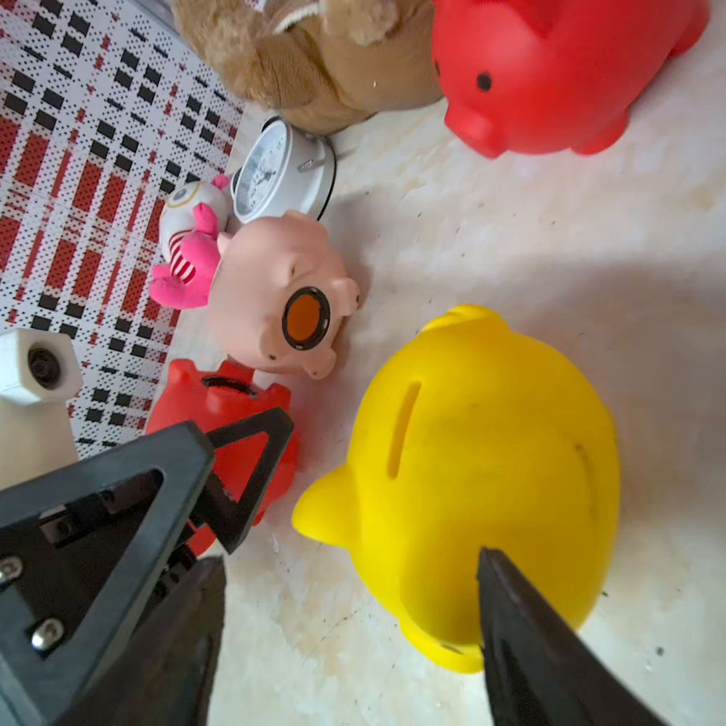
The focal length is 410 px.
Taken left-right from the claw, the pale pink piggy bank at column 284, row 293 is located 4.6 cm to the left.
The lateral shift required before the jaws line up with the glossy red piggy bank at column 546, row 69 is 8.2 cm to the right.
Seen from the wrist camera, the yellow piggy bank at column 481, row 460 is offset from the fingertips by 3.7 cm to the right.
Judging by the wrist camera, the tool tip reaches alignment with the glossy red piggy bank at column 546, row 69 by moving up.
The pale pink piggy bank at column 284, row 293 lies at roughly 29.0 cm from the camera.
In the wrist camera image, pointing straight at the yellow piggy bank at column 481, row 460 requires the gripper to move up.
